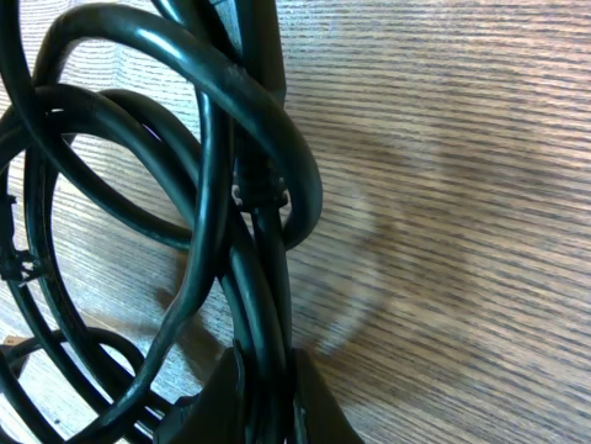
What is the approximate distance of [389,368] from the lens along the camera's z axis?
4.87 inches

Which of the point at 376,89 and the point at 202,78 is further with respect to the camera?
the point at 376,89

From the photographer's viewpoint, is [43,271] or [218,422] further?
[43,271]

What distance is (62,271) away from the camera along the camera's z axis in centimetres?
19.6

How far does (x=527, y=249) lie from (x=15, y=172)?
240mm

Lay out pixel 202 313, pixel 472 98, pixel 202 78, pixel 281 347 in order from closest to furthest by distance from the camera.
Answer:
pixel 202 78 → pixel 281 347 → pixel 472 98 → pixel 202 313

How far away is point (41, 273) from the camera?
0.122 m

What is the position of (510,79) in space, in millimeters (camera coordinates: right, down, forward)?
(54, -36, 104)

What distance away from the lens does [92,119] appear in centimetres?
8.3

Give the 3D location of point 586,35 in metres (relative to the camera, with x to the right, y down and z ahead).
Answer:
(0.067, -0.043, 0.096)

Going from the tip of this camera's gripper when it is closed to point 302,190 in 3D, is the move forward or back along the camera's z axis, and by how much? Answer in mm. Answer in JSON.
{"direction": "back", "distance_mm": 23}

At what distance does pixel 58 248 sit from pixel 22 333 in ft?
0.217

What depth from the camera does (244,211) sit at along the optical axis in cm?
7.9

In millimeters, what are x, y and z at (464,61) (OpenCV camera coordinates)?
(45, -43, 108)

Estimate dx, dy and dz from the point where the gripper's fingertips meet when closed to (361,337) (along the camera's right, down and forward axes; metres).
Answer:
(0.027, 0.002, 0.032)

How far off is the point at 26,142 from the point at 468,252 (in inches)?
4.62

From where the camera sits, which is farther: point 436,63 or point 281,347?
point 436,63

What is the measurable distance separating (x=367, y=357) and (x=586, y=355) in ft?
0.182

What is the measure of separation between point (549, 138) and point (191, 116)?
116 millimetres

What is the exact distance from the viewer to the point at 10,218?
0.384 ft

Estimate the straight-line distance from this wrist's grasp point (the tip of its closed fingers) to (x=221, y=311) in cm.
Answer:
6.0

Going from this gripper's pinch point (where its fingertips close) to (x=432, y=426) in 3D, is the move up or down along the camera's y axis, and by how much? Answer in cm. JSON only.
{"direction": "down", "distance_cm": 2.5}

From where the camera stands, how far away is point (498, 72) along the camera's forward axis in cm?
10.5

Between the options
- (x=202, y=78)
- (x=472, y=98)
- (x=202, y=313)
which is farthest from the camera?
(x=202, y=313)

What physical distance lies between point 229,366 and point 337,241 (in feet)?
0.197

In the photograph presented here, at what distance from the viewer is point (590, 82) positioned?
97mm

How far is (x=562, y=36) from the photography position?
0.098 m
